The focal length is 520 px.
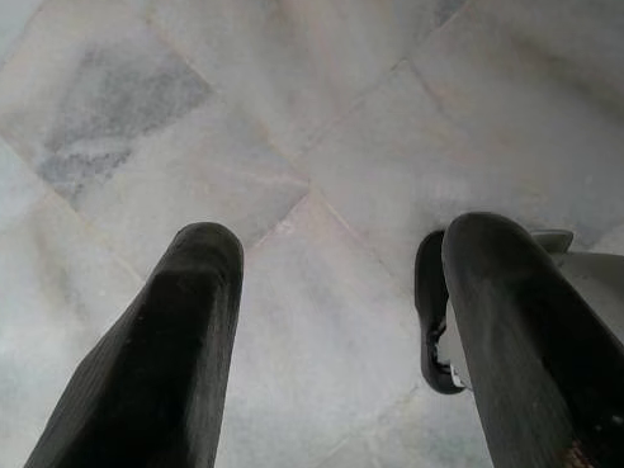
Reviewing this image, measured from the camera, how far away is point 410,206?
2.051 ft

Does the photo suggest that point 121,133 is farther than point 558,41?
Yes

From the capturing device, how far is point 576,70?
59.4cm

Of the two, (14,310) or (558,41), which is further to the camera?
(14,310)

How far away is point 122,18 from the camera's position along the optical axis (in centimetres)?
64.9

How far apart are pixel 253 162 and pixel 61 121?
26.4cm

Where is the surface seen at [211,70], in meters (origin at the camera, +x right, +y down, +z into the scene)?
(-0.128, -0.207, 0.641)

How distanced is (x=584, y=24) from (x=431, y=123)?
210 millimetres

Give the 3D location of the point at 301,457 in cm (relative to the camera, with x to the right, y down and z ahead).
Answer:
(-1.4, 28.2, 66.0)

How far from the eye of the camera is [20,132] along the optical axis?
676 millimetres

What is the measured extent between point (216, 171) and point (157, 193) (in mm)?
82

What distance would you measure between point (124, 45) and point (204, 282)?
667mm

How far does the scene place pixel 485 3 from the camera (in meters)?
0.600

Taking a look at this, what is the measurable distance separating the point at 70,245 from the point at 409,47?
19.82 inches

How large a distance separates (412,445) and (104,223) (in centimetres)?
48.2

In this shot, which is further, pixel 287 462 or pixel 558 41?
pixel 287 462

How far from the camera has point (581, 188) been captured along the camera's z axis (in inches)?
23.66

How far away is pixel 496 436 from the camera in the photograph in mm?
81

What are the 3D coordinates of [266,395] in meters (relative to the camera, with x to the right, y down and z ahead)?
(-0.057, 0.204, 0.660)

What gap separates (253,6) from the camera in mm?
630

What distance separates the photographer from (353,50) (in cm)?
62.0
